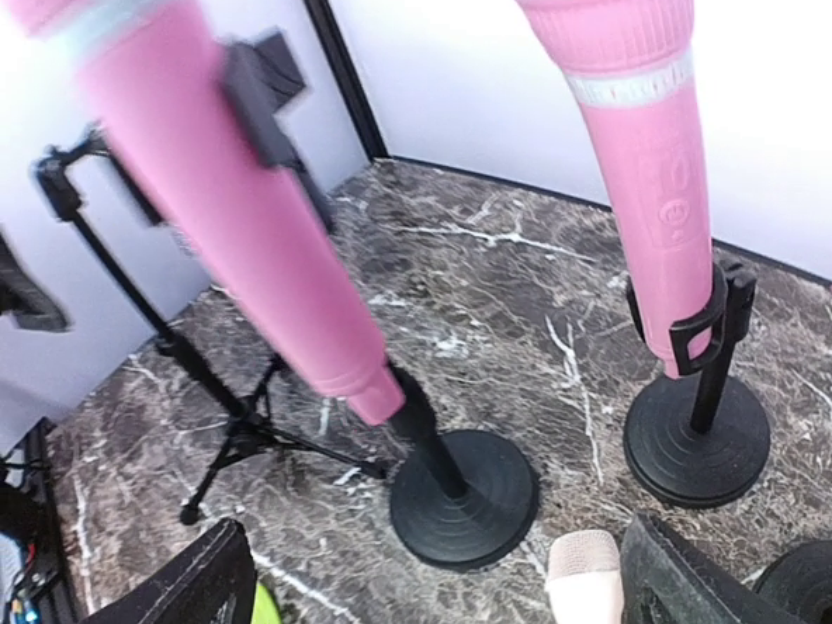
Input: With x increasing to the right across the image, is the x-coordinate of the pink microphone at pixel column 130, row 24 less than that of the black stand pole at pixel column 697, row 432?
1) yes
2) no
Output: 1)
Input: If a person has spotted the black stand pole at pixel column 697, row 432, is looking rightward in the picture the right advice for finding the pink microphone at pixel column 130, row 24?
1) yes
2) no
Output: 2)
Input: If you scatter-plot the objects' pixel coordinates on matplotlib's default y-up axes without inverting them, which of the pink microphone at pixel column 130, row 24 or the black stand pole at pixel column 697, row 432 is plotted lower?
1) the black stand pole
2) the pink microphone
Output: 2)
Input: If objects in the photo were listed from top to bottom, which of the pink microphone at pixel column 130, row 24 or the black stand pole at pixel column 697, row 432 would come later?
1) the pink microphone
2) the black stand pole
Output: 2)
